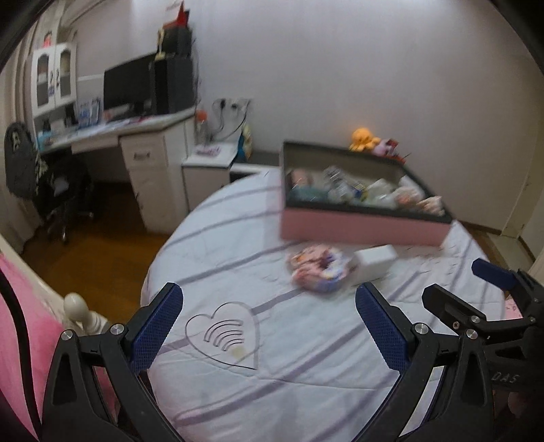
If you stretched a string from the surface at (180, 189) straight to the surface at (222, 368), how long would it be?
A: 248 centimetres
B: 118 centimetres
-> B
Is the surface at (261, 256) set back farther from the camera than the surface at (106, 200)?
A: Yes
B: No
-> B
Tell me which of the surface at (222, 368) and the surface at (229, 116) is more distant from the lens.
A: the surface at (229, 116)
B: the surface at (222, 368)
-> A
